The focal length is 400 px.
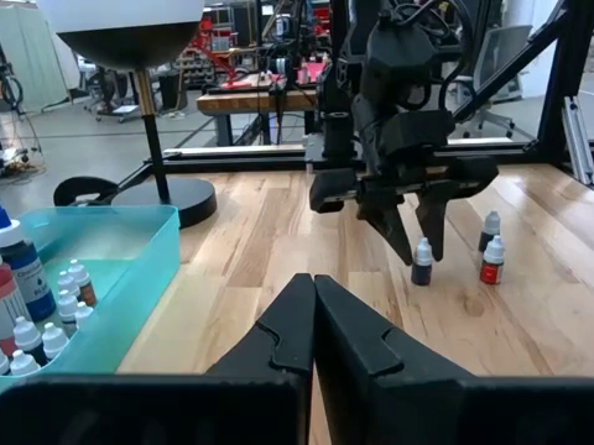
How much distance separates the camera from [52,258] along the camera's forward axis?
0.482 m

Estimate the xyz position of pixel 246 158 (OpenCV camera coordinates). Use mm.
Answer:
(-98, -124, 781)

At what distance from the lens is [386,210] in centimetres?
39.9

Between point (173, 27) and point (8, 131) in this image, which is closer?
point (173, 27)

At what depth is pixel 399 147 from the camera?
0.371m

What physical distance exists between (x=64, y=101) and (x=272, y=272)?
215.16 inches

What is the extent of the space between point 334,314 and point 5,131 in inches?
202.34

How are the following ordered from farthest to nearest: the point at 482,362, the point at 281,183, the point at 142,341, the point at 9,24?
the point at 9,24 → the point at 281,183 → the point at 142,341 → the point at 482,362

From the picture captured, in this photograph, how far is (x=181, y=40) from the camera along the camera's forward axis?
1.547 feet

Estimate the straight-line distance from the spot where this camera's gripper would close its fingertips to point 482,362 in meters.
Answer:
0.251

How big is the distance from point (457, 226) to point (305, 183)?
267 mm

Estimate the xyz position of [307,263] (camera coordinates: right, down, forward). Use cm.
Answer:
(1.1, 4.6, 44.8)

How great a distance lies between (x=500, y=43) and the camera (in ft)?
12.729

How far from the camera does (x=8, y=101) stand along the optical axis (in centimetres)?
394.7

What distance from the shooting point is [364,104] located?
42.4cm

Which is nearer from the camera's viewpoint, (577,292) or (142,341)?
(142,341)

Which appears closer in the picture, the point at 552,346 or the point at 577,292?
the point at 552,346

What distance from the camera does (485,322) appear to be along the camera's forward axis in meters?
0.348

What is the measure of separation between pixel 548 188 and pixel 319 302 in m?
0.657

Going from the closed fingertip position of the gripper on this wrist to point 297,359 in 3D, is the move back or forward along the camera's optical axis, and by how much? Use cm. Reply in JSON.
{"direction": "back", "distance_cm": 4.8}

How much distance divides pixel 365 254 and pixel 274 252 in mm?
107

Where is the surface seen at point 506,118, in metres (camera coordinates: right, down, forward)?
(1.761, -0.879, 3.426)

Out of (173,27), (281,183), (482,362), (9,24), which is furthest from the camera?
(9,24)

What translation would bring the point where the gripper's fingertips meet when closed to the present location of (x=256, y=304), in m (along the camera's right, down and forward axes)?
(-0.045, 0.059, 0.275)

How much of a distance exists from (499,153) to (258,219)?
465 millimetres

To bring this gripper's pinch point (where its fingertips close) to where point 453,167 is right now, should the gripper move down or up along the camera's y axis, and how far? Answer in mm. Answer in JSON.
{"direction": "up", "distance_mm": 75}

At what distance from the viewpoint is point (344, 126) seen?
717 millimetres
